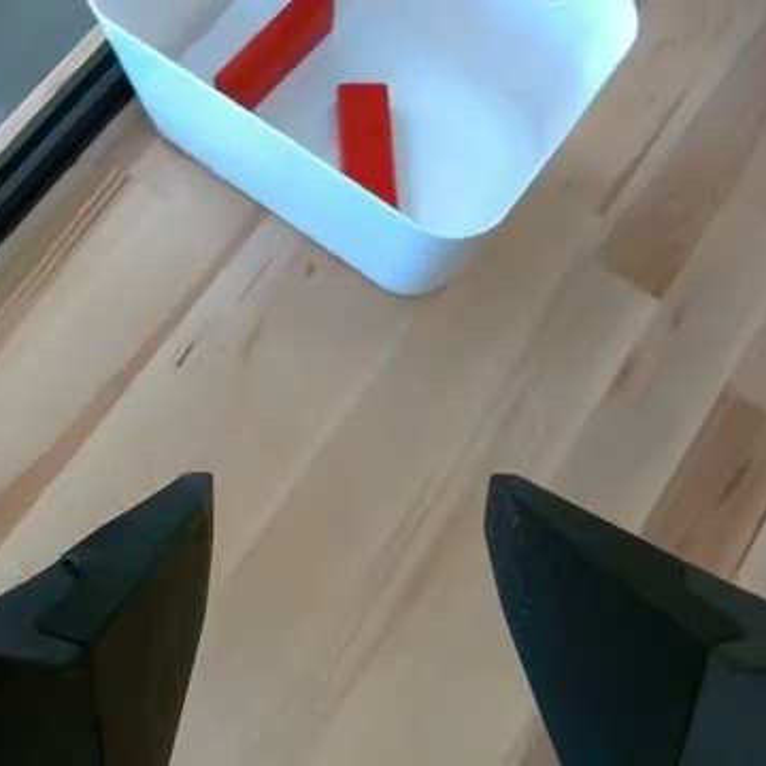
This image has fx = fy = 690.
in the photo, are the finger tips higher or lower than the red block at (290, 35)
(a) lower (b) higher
a
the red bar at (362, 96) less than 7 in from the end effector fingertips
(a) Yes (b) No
b
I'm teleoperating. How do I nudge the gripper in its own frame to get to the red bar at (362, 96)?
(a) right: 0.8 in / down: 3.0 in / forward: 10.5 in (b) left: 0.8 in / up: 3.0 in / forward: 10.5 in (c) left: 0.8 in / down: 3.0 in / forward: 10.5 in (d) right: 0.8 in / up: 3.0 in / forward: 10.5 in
d
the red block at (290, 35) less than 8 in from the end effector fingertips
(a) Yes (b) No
b
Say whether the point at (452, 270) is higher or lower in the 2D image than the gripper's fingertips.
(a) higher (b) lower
a
